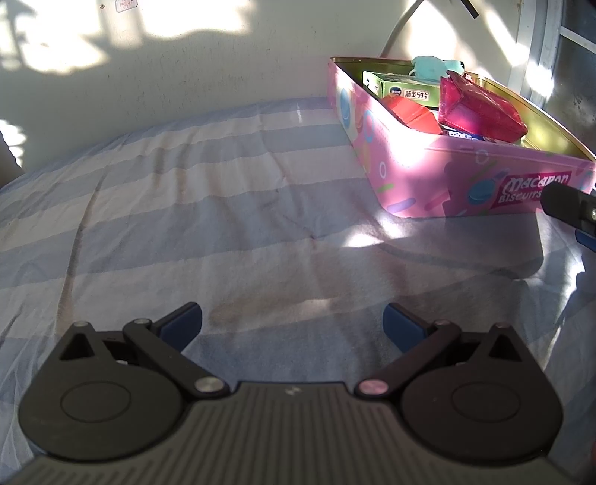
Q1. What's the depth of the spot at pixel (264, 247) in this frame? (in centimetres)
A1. 19.3 centimetres

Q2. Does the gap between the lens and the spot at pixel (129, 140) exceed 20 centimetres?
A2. yes

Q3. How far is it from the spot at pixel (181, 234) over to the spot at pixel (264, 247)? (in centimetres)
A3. 7.0 centimetres

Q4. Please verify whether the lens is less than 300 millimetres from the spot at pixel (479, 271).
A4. yes

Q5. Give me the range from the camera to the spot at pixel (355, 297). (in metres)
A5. 0.162 metres

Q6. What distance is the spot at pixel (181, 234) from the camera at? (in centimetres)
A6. 20.7 centimetres

